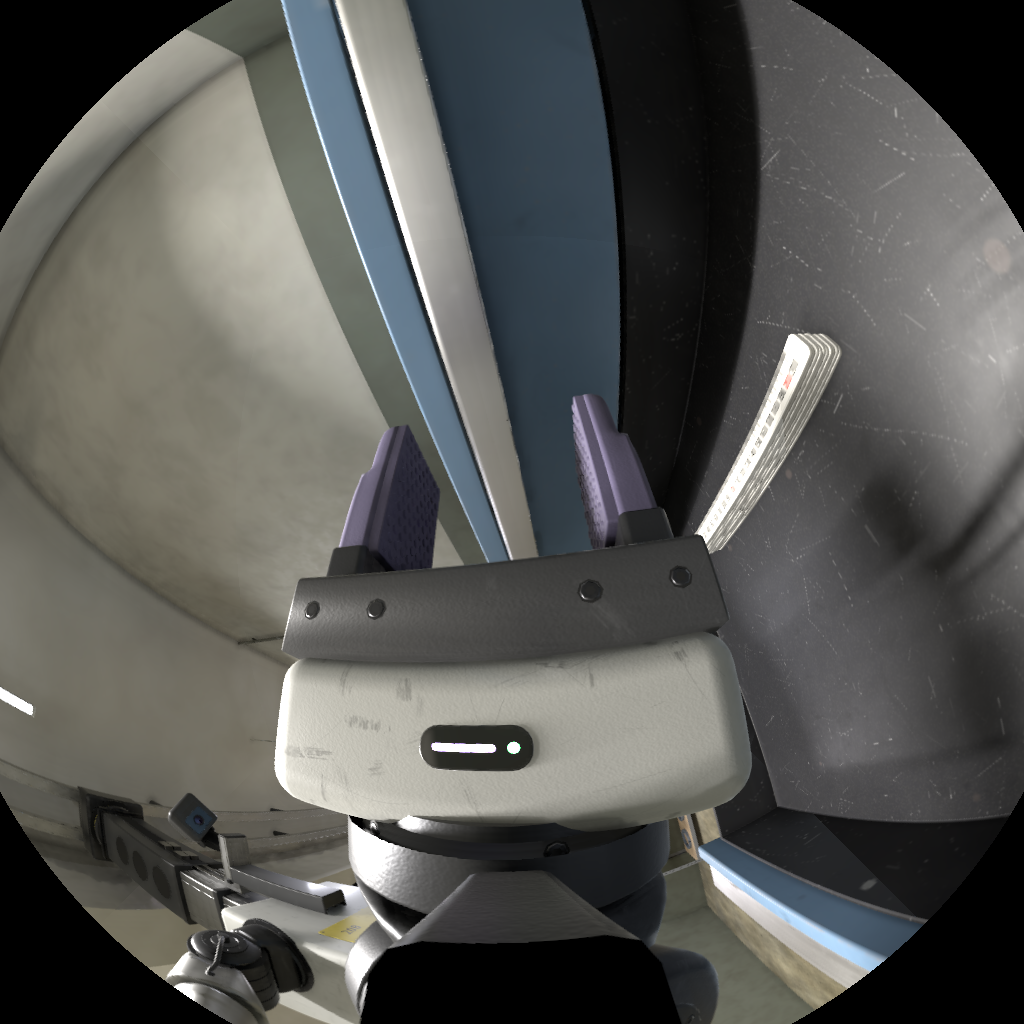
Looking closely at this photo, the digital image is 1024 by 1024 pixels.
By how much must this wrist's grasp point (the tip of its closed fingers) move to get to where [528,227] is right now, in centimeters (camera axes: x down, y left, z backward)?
(-11.5, -1.3, -0.3)

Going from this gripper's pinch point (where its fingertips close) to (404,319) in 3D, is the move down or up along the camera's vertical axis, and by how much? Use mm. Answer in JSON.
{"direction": "up", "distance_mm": 76}

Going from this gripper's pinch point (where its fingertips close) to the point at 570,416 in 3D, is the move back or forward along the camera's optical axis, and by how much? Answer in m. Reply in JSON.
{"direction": "forward", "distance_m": 0.103}

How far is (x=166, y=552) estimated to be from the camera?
0.832 metres

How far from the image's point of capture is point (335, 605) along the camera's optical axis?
69 mm

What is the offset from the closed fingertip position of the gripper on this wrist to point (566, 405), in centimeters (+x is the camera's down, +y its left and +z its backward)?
(-4.7, -4.1, -9.5)

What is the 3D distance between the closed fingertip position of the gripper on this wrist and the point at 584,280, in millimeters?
114

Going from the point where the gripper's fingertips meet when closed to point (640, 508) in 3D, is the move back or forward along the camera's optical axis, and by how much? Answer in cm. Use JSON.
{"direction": "back", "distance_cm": 5.0}

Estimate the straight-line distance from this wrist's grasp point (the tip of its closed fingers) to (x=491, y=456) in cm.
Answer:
7.3

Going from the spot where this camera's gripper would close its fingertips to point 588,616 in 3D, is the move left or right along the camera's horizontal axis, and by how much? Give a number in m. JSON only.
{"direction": "right", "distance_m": 0.019}

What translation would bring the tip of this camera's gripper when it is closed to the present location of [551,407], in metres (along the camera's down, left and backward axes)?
(-0.045, -0.031, -0.094)

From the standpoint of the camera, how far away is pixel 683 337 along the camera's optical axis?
243 millimetres

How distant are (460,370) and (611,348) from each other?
0.330ft

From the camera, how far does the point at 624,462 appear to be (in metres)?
0.088

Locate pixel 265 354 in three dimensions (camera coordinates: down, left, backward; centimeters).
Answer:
(-30.8, 48.2, -52.2)

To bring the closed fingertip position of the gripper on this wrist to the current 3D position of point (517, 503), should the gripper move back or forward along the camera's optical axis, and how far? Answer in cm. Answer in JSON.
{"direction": "forward", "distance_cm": 11.0}

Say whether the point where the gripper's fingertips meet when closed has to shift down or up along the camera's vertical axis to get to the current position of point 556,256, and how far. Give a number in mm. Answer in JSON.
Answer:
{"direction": "up", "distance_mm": 107}

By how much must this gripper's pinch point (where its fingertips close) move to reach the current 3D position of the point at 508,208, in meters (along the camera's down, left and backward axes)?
(-0.120, -0.003, 0.006)

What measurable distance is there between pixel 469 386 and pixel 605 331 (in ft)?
0.302

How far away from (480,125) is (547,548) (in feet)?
1.132
